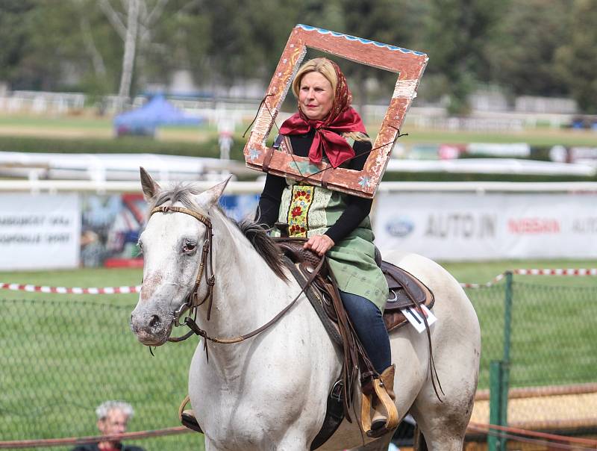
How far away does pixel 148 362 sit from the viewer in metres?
18.4

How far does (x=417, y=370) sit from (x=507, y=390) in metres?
5.00

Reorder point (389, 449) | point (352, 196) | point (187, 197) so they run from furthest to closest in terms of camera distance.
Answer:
point (389, 449) → point (352, 196) → point (187, 197)

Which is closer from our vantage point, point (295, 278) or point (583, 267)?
point (295, 278)

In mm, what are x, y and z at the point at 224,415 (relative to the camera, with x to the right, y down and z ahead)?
(-324, 830, 8406)

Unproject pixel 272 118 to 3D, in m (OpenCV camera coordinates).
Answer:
(-0.13, -0.53, 9.58)

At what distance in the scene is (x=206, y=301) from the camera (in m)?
8.09

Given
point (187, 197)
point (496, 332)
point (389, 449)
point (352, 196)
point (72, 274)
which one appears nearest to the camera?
point (187, 197)

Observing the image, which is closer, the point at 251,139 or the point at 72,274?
the point at 251,139

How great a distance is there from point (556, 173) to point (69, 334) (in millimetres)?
36716

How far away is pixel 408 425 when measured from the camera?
605 inches

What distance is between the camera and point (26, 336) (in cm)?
1723

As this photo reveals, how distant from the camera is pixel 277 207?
9656mm

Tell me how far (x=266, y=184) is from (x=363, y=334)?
1.01 metres

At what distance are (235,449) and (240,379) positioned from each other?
1.13 ft

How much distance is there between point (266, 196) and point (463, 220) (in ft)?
80.8

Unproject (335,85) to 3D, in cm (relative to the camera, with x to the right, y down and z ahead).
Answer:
(18, -67, 927)

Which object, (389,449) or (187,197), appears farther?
(389,449)

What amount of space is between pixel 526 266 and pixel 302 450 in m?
25.6

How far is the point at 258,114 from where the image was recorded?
9.66m

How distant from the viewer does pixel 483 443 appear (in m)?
15.0

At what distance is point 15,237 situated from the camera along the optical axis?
28781mm

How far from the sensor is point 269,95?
970cm
